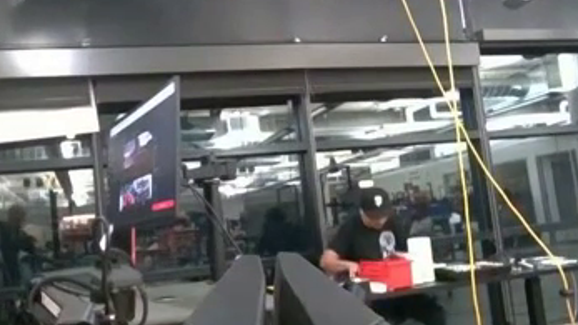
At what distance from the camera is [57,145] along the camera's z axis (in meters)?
3.081

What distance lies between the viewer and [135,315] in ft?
2.146

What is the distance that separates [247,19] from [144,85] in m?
0.766

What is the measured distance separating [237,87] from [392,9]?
1.183m

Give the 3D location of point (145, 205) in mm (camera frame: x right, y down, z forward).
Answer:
(-340, 102, 1248)

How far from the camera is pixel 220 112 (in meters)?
3.453

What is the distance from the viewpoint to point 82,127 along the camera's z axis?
10.060ft

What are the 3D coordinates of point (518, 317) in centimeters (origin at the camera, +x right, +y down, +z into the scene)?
(147.5, 101.5, 373.2)

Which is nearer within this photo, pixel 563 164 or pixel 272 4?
pixel 272 4

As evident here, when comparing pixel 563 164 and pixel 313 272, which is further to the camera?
pixel 563 164

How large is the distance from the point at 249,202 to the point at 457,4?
197.9cm

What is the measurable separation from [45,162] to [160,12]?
1.129 m

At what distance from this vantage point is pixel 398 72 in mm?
3775

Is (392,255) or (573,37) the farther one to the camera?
(573,37)

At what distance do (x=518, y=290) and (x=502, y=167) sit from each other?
33.54 inches

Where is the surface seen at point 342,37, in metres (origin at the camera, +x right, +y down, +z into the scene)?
(0.323, -0.799, 3.605)

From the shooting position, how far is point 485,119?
13.203ft

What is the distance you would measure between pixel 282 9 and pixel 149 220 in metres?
2.517

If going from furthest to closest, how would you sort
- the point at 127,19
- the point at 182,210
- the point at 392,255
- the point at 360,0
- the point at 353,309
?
1. the point at 360,0
2. the point at 127,19
3. the point at 392,255
4. the point at 182,210
5. the point at 353,309

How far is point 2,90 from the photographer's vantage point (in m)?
2.925

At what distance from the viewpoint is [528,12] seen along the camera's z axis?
4.120m

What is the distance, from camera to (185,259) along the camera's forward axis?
3.233 metres

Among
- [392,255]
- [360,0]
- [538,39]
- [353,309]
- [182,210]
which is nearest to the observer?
[353,309]
